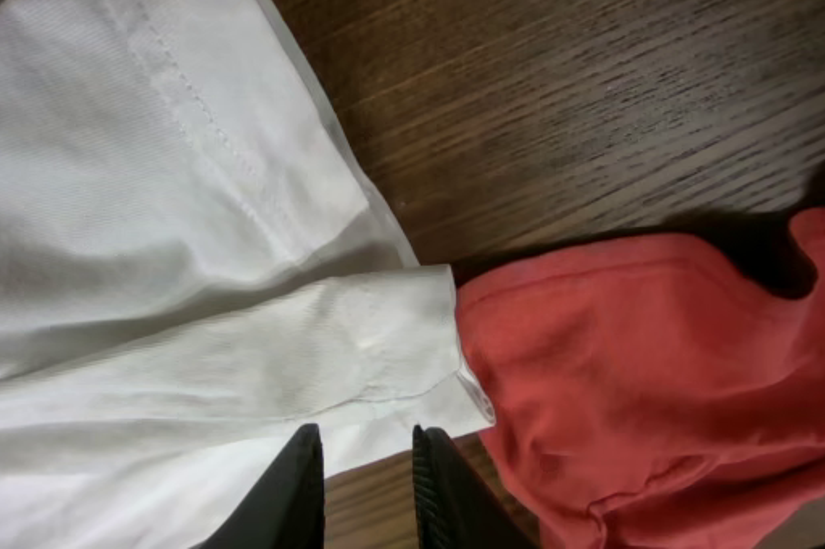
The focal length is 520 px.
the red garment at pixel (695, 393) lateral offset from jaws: right: 11.3 centimetres
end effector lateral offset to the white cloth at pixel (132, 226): left: 5.5 centimetres
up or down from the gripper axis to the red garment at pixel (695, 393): down
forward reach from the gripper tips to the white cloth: 3.7 centimetres
